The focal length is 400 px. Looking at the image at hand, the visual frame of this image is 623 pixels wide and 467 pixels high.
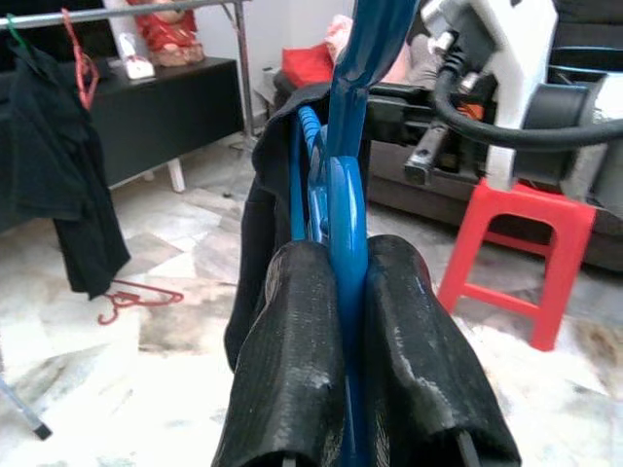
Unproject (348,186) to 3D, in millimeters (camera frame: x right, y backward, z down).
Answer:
(8, -89, -11)

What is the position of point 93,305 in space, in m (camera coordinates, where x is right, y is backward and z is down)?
(-0.653, -1.153, 0.203)

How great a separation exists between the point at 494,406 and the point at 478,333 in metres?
1.16

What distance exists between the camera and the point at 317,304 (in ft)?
0.22

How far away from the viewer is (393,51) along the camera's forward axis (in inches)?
2.93

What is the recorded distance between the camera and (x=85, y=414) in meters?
0.89

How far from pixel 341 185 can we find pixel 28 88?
955mm

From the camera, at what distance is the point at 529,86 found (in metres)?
0.17

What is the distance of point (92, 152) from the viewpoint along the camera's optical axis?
0.95 meters

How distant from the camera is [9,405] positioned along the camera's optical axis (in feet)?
2.96

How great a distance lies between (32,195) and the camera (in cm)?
80.7

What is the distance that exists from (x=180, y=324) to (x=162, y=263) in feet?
0.96

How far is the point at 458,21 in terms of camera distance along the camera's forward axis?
158mm

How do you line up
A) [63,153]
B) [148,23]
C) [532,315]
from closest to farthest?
[63,153] → [532,315] → [148,23]

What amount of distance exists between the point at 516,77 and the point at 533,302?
3.906 feet

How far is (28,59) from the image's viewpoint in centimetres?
79.6

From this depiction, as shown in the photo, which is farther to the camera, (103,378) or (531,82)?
(103,378)

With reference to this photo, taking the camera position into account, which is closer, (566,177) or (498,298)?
(566,177)

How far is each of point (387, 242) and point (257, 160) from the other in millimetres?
142

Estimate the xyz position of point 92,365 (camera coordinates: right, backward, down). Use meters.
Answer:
(-0.562, -0.989, 0.327)

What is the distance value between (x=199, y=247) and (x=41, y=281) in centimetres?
49.2

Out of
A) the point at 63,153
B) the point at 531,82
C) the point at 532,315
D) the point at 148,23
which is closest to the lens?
the point at 531,82

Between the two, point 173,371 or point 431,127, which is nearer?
point 431,127
